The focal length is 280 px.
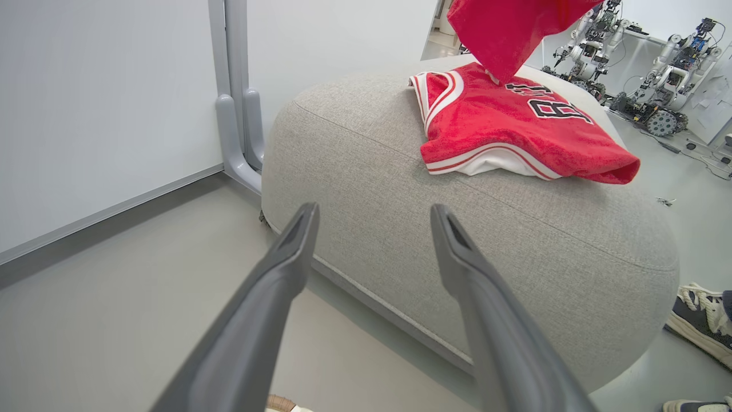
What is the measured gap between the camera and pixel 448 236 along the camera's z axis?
0.090 meters

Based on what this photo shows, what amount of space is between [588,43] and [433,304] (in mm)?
3356

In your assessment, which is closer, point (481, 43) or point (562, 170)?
point (562, 170)

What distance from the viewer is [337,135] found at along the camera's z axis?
35.5 cm

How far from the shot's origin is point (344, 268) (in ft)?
1.361

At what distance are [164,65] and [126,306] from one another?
402mm

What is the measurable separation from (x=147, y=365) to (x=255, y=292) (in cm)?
47.6

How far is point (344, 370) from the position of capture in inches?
16.92

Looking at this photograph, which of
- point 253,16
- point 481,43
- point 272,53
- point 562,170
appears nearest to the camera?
point 562,170

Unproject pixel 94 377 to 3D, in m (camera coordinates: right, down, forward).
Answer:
(-0.370, 0.247, 0.350)

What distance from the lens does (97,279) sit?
1.490 feet

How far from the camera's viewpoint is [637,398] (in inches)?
18.72

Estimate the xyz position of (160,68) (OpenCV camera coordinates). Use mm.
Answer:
(-345, -214, 453)

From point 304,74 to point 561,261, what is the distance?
0.712 metres

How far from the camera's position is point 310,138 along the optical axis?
36.9 centimetres

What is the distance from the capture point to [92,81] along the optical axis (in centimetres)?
38.4

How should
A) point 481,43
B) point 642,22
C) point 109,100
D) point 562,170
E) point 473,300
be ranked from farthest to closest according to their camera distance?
point 642,22
point 109,100
point 481,43
point 562,170
point 473,300

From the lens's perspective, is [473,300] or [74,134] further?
[74,134]

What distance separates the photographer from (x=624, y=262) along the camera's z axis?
0.258m

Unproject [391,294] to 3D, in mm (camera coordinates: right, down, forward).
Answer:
(34, 137, 386)

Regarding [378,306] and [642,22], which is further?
[642,22]

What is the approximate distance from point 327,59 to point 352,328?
700 millimetres

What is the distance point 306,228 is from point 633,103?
364.1 cm
